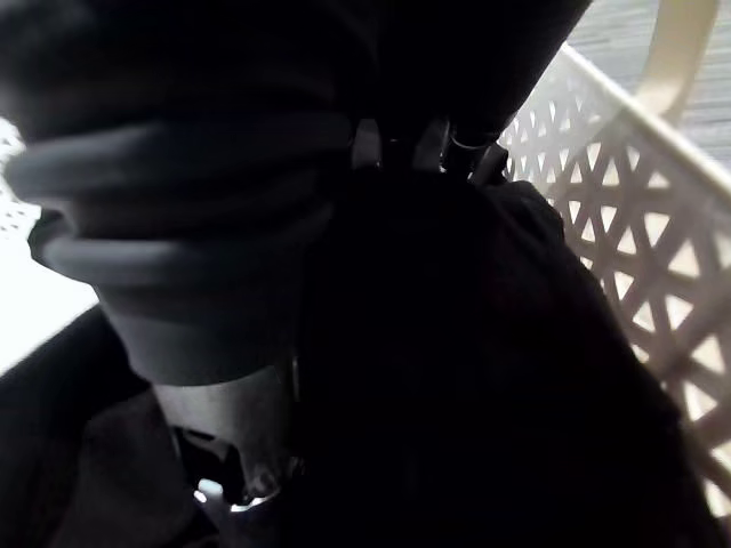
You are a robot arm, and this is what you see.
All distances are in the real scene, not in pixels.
What is the direct line distance between the spot at pixel (59, 502) and the spot at pixel (222, 344)?
2.9 in.
whether the spot at pixel (679, 79) is farther from the viewer than the spot at pixel (270, 316)
Yes or no?
Yes.
I want to know how far the spot at pixel (165, 360) is from the camera.
2.5 in.
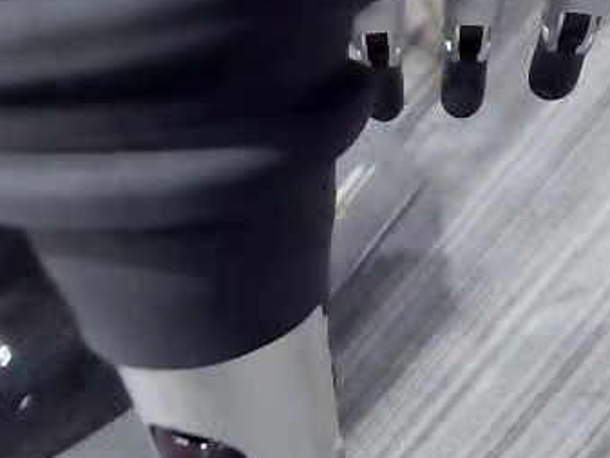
What is the direct line distance between the spot at pixel (203, 364) and the spot at pixel (502, 165)?
24.0 in.
whether the spot at pixel (37, 73) is farther from the viewer than the spot at pixel (502, 165)
Yes or no?
No.
I want to know how far the spot at pixel (411, 277) is from the camera.
24.9 in.
